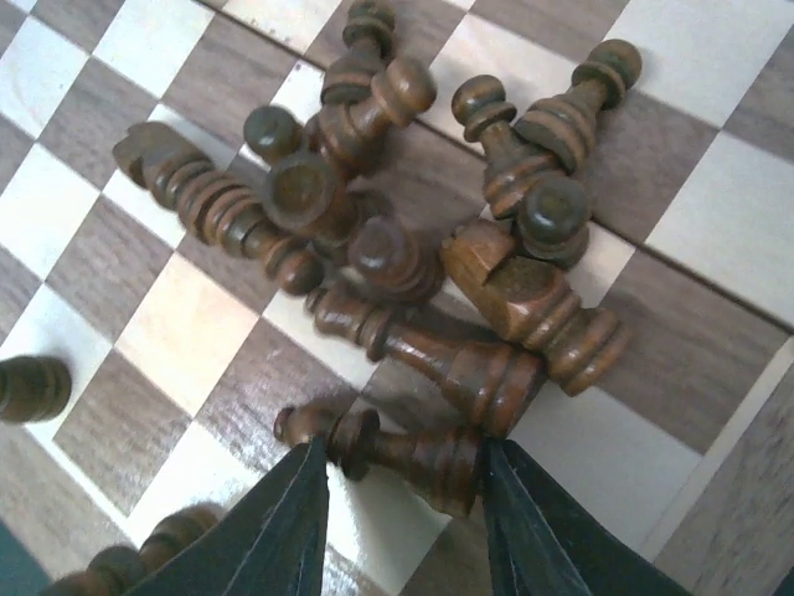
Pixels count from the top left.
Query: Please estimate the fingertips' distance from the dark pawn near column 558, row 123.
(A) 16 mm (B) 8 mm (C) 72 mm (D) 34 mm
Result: (C) 72 mm
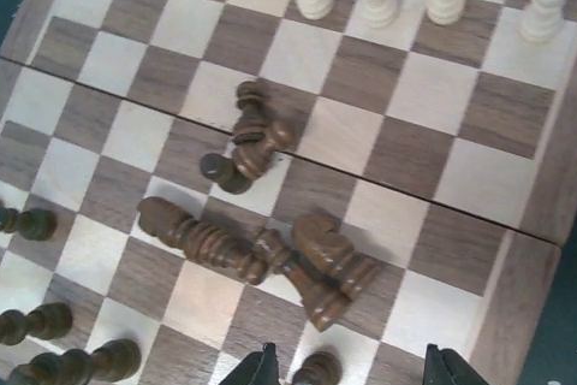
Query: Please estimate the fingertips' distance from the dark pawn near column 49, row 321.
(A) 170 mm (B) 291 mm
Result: (A) 170 mm
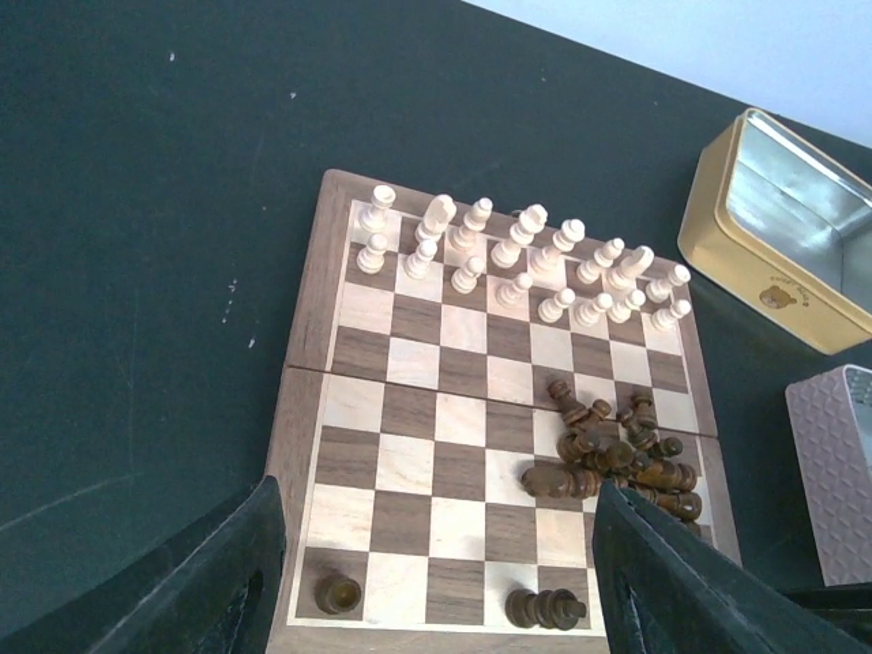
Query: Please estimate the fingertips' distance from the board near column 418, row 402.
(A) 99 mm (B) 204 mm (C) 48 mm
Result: (B) 204 mm
